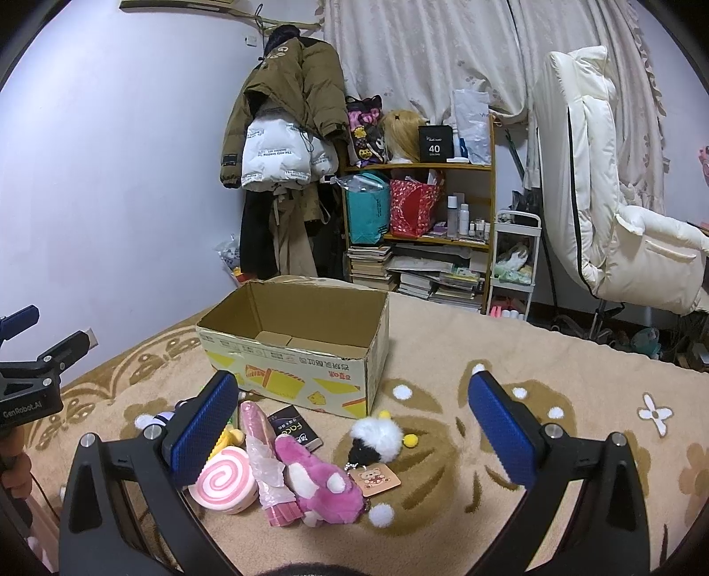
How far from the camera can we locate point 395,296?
0.645 m

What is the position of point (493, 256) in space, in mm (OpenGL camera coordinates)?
(572, 152, -1008)

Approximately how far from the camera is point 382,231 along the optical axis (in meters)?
1.230

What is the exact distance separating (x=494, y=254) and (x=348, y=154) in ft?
2.591

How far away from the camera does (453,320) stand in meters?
0.530

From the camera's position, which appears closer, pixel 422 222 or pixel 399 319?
pixel 399 319

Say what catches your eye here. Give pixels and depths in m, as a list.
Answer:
- pink frilled wrapper-like toy [266,461]: 0.212 m
- pink-and-white swirl roll cushion [224,483]: 0.195 m

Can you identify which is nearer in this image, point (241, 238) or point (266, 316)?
point (266, 316)

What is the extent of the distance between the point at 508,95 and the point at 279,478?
1424mm

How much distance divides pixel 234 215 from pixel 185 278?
1.435 ft

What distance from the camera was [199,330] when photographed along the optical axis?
1.082ft

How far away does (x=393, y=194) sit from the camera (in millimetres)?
1149

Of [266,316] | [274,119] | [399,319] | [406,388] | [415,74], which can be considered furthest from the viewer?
[415,74]

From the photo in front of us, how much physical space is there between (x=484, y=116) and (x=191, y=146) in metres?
1.373

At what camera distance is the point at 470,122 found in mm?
867

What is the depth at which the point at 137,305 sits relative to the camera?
1.024m

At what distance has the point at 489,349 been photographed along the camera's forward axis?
0.430 meters

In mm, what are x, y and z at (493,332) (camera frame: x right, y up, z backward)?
(273, -74, -480)
